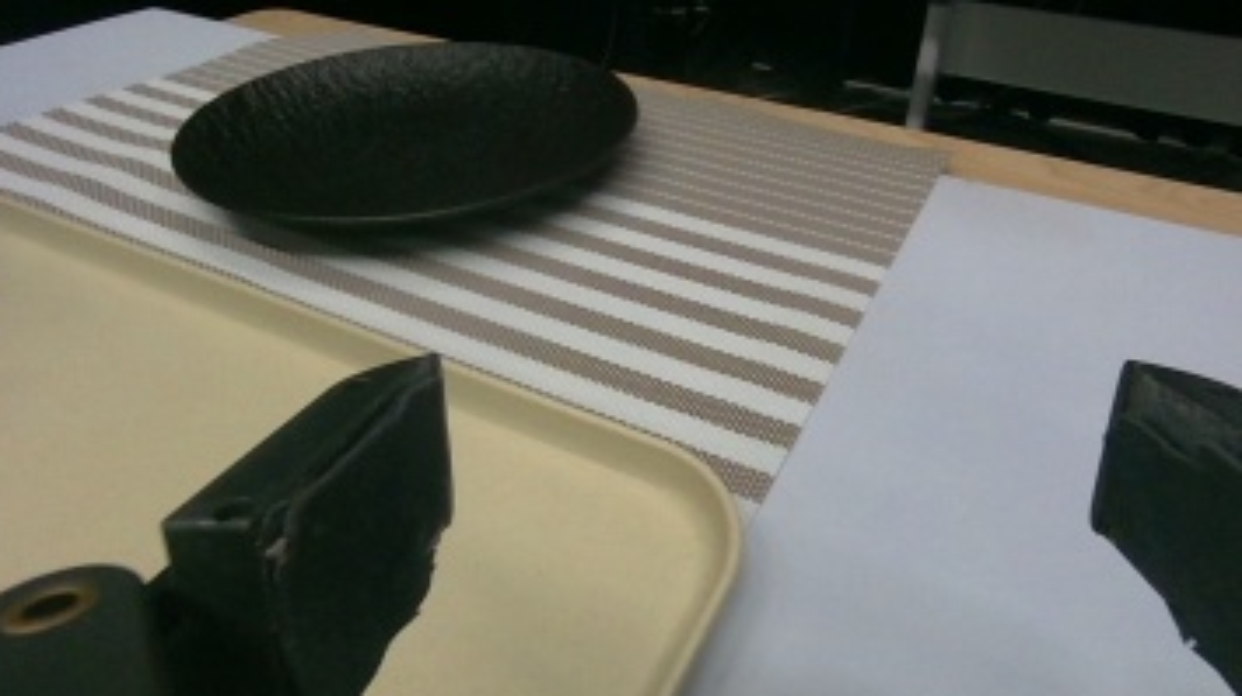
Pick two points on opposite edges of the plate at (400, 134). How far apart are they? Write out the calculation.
Real size ≈ 20.2 cm
Opposite edges: (172, 151), (636, 115)
Size in the image = √((636 − 172)² + (151 − 115)²) = 465 px
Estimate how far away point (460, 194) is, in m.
0.33
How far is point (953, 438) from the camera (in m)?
0.23
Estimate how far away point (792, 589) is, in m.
0.19
